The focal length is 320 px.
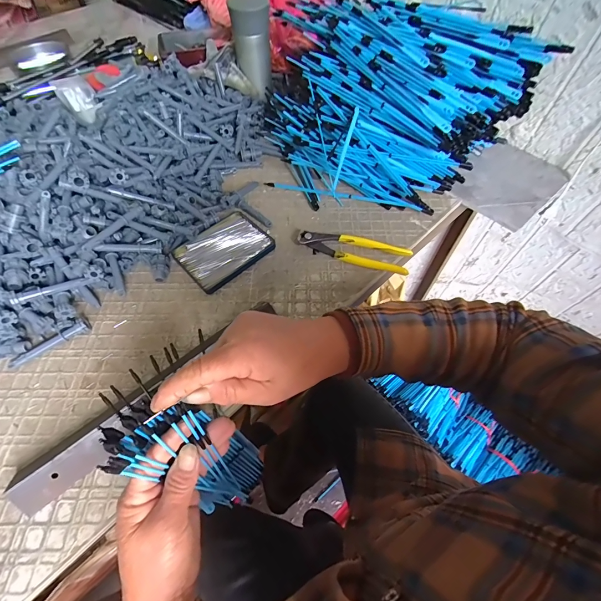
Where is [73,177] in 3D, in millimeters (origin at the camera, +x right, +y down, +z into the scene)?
(-303, -165, 433)

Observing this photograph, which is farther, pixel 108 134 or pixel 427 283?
pixel 427 283

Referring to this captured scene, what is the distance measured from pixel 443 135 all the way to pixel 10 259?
1.913ft

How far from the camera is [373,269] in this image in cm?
46.5

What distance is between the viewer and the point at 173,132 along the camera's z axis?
0.548m

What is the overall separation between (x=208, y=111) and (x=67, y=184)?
11.18 inches

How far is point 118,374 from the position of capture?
15.36 inches

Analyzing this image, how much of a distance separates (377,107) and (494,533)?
50.7 cm

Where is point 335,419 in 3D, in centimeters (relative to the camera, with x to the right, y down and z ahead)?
(7.0, 24.0, 65.1)

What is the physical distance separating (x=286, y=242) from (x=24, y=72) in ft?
2.602

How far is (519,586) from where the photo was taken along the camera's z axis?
17.4cm

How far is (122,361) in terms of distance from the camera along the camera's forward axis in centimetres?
39.8

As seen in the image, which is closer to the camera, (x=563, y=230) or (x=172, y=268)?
(x=172, y=268)

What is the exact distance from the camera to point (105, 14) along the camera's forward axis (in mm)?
938

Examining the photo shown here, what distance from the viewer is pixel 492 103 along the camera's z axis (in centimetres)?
49.1

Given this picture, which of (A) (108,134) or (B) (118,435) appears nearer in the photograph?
(B) (118,435)

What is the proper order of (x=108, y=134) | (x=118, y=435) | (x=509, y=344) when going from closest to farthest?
(x=118, y=435)
(x=509, y=344)
(x=108, y=134)

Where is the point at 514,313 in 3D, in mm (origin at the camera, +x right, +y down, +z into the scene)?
(193, 12, 292)

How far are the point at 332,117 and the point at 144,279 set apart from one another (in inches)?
15.12

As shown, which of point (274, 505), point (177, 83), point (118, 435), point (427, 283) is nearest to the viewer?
point (118, 435)

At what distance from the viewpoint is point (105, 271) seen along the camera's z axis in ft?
1.457

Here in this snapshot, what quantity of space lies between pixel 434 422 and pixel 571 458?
0.787 metres

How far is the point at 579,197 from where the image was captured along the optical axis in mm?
563
